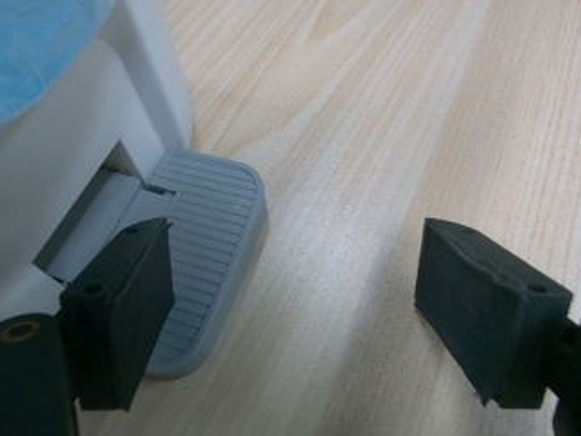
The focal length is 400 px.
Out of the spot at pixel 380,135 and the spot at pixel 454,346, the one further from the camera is the spot at pixel 380,135.
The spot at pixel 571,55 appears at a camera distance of 16 cm.
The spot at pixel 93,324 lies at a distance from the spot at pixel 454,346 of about 7 cm.
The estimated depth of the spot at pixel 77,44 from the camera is 6 cm.
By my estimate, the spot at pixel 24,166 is 8 cm from the camera.
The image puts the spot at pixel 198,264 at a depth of 11 cm.
